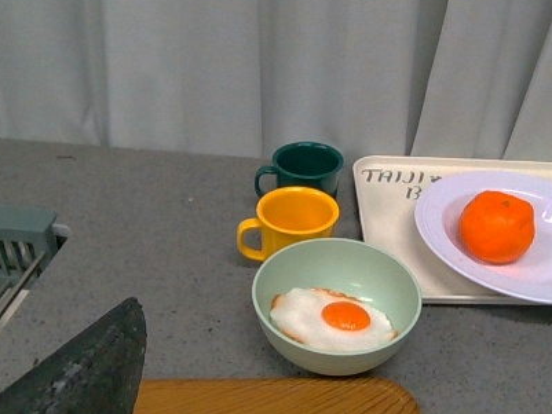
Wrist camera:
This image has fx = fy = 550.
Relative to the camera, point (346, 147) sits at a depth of 70.9 cm.
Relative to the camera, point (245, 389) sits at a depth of 40.1 cm.
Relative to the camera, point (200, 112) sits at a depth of 70.5 cm.
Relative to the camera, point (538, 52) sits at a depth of 62.8 cm.
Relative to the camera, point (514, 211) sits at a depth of 51.9 cm.
